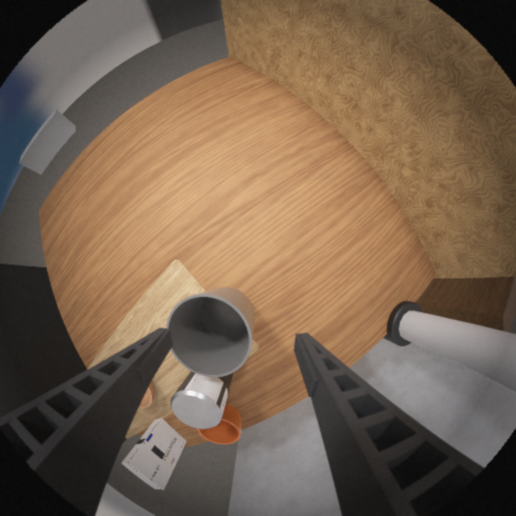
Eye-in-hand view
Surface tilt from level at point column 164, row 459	90°
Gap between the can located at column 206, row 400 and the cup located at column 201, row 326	2.8 cm
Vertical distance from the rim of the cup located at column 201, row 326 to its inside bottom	11.7 cm
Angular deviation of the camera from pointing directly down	5°
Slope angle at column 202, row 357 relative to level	90°
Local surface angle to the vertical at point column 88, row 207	90°
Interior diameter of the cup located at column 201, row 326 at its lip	8.6 cm
